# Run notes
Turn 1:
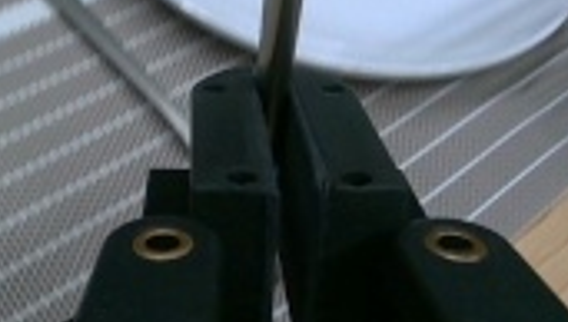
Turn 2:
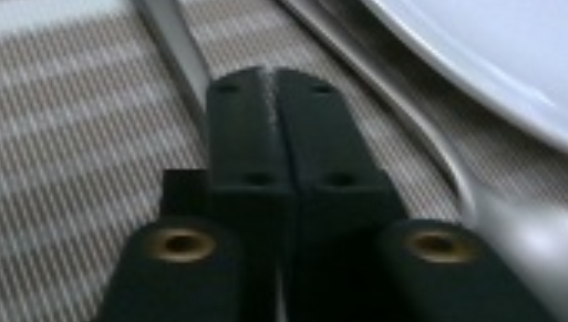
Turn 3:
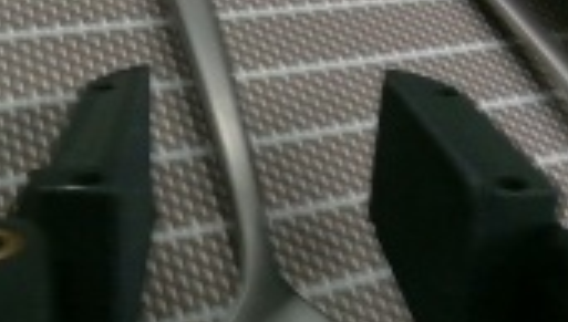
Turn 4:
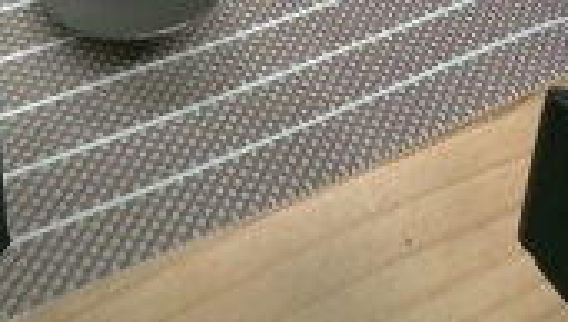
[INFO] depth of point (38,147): 132 mm
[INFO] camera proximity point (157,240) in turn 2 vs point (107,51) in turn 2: point (157,240) in turn 2
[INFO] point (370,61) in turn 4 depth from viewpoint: 158 mm
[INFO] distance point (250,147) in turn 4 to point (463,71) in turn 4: 52 mm
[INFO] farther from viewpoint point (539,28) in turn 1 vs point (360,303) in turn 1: point (539,28) in turn 1
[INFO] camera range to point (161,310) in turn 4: 123 mm
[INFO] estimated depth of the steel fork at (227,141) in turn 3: 115 mm
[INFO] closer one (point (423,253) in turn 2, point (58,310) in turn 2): point (423,253) in turn 2
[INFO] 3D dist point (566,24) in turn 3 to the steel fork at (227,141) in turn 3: 83 mm
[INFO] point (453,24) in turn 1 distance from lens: 271 mm
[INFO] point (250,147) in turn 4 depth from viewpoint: 141 mm
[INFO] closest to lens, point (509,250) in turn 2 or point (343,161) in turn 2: point (343,161) in turn 2
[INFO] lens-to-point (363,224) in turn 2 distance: 82 mm
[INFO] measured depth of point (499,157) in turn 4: 153 mm
